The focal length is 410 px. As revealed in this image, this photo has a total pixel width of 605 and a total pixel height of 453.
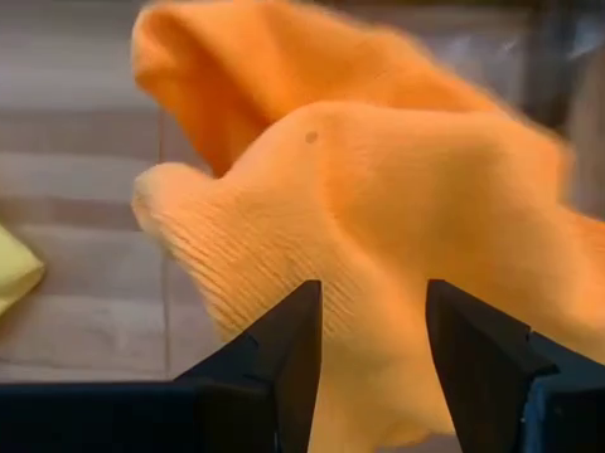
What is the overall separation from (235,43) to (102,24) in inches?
6.01

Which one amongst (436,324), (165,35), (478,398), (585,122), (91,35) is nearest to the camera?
(478,398)

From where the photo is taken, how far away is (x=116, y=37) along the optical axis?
0.26 m

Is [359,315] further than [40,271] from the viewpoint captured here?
No

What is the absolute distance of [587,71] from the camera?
210 mm

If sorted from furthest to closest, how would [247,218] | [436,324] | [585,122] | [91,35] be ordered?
[91,35] > [585,122] > [247,218] > [436,324]

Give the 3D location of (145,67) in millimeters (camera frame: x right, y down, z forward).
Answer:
(-54, -55, 147)

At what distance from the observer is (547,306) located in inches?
4.84

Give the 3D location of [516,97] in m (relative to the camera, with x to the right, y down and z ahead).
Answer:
(0.123, -0.074, 0.223)

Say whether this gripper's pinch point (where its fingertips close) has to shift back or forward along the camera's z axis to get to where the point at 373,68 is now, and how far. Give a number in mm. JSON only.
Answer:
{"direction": "forward", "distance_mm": 50}

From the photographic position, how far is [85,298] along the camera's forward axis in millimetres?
269

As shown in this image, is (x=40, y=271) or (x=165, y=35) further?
(x=40, y=271)

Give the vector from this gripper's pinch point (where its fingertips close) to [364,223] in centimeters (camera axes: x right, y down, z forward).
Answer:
(-0.1, -2.0, 2.3)

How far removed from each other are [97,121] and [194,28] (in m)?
0.15

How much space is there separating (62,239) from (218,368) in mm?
247

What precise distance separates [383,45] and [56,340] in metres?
0.26

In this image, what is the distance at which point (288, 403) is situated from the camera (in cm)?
6.5

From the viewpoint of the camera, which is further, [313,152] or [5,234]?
[5,234]

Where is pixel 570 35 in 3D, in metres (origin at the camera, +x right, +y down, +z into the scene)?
(0.146, -0.104, 0.208)

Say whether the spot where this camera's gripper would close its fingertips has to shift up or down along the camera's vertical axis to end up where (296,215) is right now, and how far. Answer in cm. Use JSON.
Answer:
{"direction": "up", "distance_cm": 2.2}

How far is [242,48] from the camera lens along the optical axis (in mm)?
153

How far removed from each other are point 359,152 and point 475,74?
0.14 m

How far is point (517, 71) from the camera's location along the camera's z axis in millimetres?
222

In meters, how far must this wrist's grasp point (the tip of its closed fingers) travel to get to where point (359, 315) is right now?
0.02

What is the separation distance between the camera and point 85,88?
0.857 ft

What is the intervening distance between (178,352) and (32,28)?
0.22m

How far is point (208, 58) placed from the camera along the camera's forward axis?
15.3 centimetres
